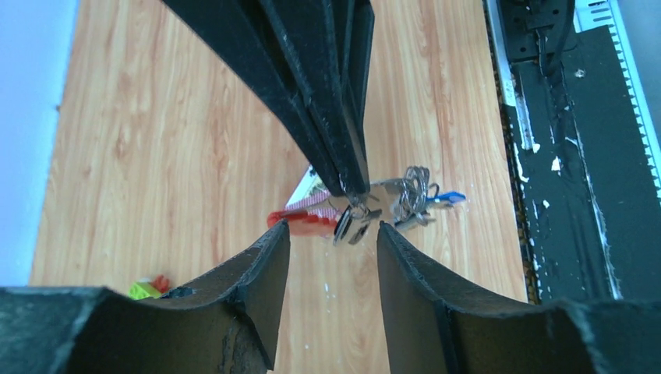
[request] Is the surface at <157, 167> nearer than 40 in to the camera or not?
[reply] yes
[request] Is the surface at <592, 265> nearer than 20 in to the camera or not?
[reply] yes
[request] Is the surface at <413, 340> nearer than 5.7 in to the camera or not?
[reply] yes
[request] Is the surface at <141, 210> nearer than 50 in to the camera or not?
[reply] yes
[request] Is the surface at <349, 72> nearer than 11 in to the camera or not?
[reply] yes
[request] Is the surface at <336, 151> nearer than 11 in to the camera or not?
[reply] yes
